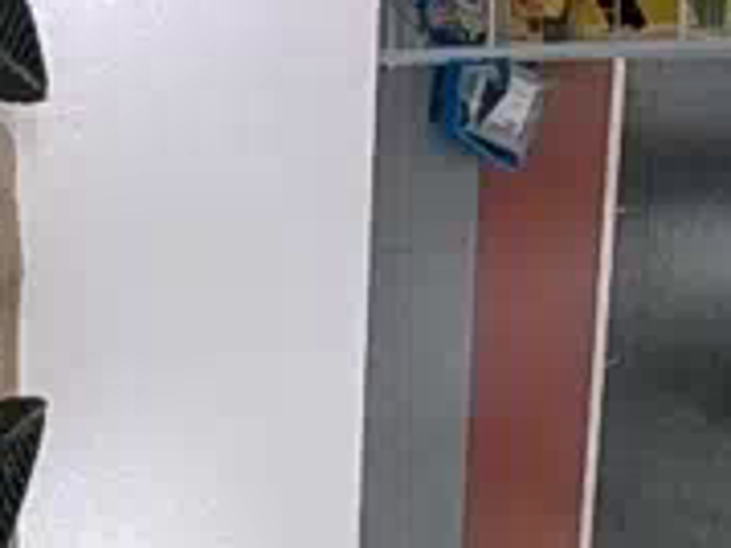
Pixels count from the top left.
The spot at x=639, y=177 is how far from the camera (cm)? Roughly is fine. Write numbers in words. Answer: Three hundred twelve centimetres
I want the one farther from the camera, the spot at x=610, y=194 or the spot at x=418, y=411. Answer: The spot at x=610, y=194
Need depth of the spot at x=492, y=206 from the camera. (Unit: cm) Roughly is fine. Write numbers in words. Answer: Two hundred twenty-five centimetres
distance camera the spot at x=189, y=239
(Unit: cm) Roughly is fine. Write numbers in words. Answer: Twenty-six centimetres
